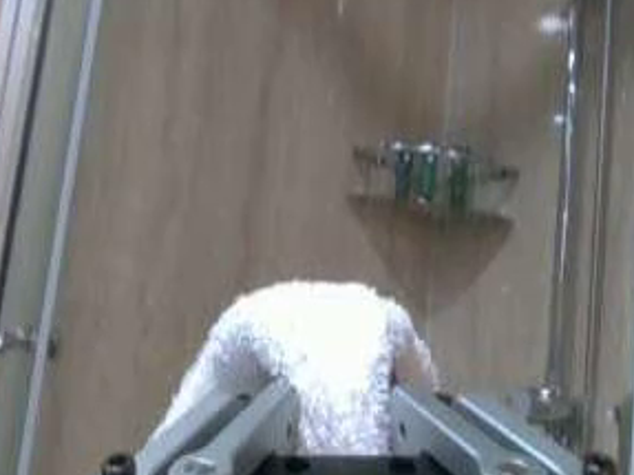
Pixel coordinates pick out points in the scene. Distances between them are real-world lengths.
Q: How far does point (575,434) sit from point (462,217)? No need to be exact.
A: That's roughly 40 centimetres.
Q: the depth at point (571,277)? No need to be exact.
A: Close to 117 centimetres.
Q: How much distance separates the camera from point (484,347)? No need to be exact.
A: Around 134 centimetres.
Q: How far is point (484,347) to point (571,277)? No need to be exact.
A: Estimated: 22 centimetres.
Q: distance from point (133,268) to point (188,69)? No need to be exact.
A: About 27 centimetres.
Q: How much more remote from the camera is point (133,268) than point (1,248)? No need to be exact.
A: Estimated 45 centimetres.
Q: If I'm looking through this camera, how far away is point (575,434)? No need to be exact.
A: Roughly 110 centimetres.
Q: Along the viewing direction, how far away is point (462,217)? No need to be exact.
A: It's about 140 centimetres away.
